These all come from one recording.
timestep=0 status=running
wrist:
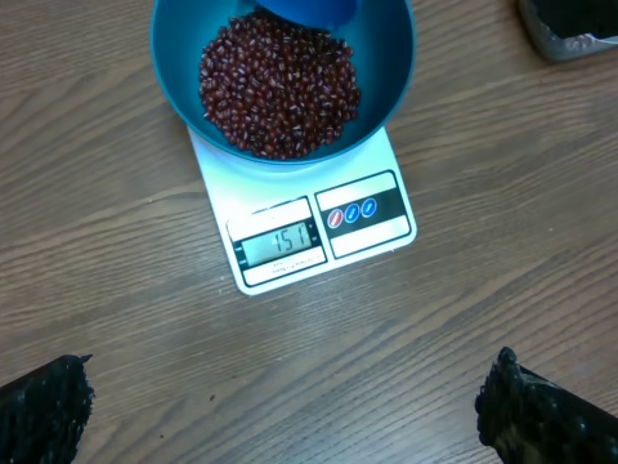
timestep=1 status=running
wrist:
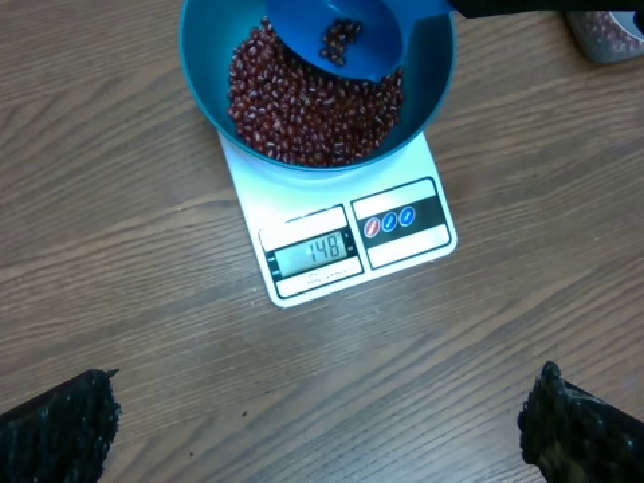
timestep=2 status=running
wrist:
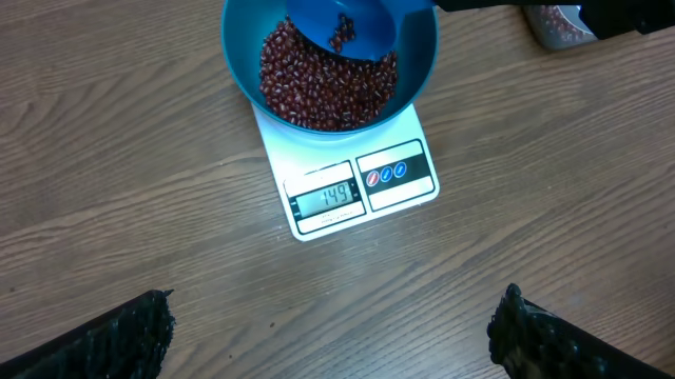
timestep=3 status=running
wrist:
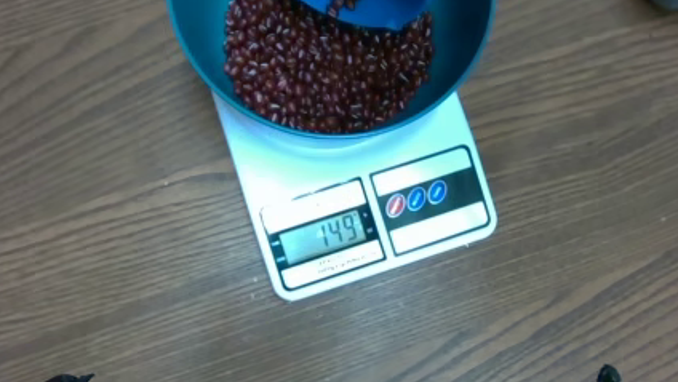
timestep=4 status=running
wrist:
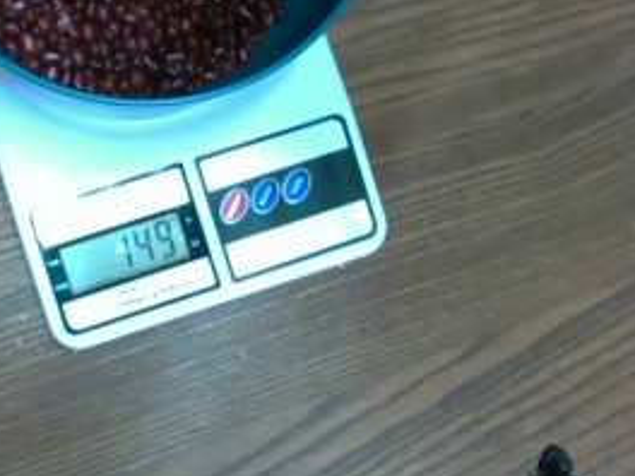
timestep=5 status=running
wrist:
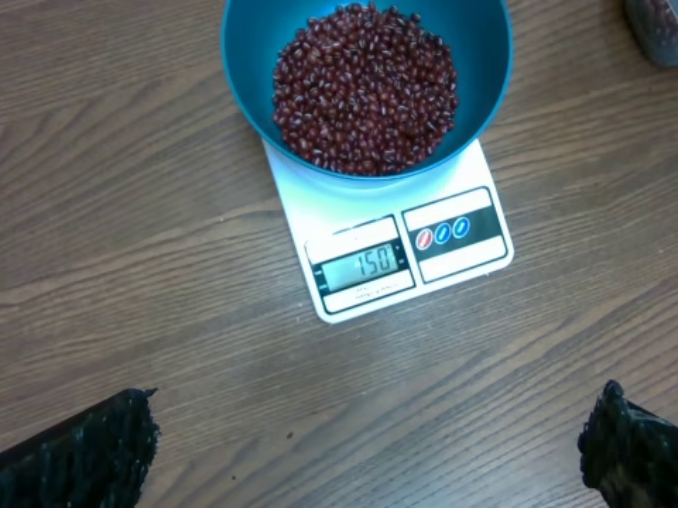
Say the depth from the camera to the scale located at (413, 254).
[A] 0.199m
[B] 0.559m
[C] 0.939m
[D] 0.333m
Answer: D
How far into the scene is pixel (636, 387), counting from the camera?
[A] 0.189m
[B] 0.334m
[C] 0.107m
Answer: B
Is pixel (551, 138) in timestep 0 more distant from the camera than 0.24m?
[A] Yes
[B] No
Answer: A
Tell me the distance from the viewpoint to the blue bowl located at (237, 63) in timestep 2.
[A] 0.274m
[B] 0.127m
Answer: A
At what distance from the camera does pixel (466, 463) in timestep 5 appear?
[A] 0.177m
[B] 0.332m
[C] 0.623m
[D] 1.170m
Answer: B
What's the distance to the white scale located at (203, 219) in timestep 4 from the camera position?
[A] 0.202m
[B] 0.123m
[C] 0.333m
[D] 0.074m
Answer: C
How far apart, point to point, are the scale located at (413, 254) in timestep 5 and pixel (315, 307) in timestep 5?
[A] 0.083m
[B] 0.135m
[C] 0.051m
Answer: A
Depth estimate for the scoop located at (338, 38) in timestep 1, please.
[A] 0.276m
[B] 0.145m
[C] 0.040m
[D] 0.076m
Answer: A
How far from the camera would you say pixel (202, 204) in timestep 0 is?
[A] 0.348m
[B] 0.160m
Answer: A
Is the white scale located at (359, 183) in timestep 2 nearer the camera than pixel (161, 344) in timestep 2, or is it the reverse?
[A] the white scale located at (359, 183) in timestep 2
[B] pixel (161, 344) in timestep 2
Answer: B
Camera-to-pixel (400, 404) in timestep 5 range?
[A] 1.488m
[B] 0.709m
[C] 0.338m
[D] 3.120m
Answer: C
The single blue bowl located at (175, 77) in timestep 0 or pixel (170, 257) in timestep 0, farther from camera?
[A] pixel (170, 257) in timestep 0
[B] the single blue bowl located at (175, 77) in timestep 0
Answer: A
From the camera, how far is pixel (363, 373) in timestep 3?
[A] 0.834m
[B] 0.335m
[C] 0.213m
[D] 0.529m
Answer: B
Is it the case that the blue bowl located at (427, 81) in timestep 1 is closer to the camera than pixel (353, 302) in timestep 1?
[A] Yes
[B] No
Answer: A
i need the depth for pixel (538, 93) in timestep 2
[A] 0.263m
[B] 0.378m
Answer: B
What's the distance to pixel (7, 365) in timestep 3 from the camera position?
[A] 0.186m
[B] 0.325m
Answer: B
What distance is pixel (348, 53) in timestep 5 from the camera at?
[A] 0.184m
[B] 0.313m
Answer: B
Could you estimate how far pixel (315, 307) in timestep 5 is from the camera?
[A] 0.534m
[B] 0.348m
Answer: B
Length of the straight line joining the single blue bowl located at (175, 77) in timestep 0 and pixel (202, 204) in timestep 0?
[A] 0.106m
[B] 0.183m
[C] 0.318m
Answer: A
